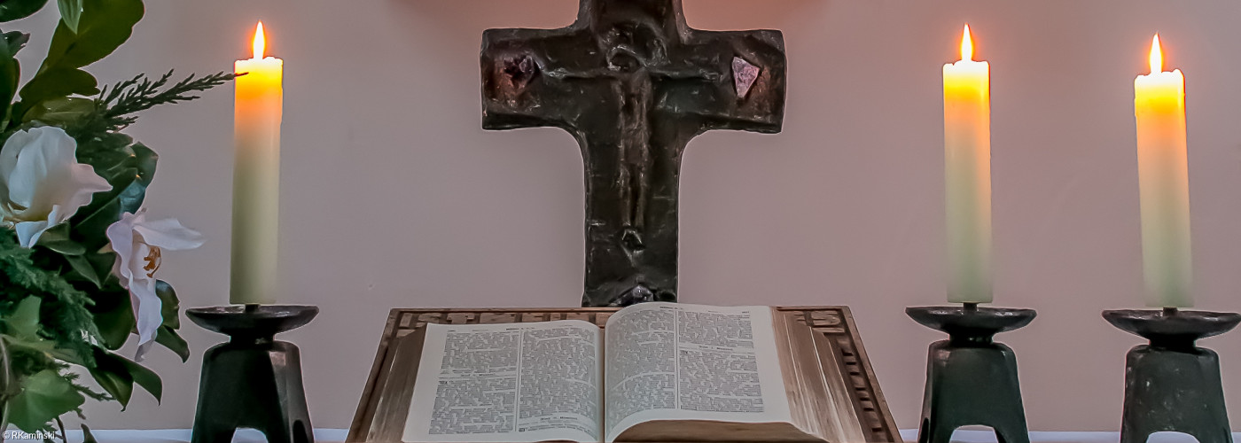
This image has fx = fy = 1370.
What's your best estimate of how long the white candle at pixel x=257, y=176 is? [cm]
Around 34 centimeters
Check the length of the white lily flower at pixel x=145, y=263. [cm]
Around 13 centimeters
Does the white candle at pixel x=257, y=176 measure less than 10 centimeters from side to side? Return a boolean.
True
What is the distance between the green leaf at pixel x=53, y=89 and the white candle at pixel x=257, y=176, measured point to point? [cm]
Around 39 centimeters
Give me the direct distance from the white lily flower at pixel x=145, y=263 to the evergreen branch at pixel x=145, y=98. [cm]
Around 16 centimeters
